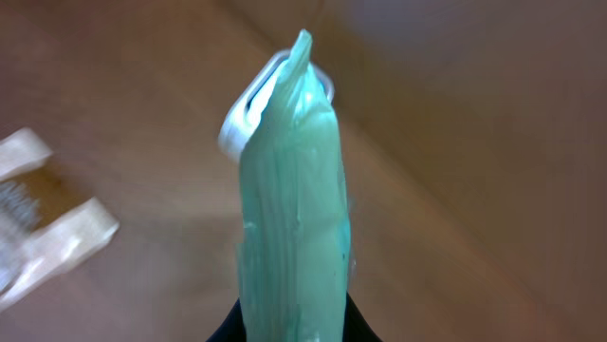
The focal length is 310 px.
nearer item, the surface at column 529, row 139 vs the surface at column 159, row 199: The surface at column 529, row 139.
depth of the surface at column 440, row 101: 346 millimetres.
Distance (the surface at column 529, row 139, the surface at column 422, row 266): 227 millimetres.
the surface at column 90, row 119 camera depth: 367 millimetres.
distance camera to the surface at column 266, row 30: 446 millimetres.
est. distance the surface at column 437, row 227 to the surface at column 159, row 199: 398 millimetres.
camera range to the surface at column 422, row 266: 446 millimetres.
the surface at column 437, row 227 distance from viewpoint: 473 millimetres.
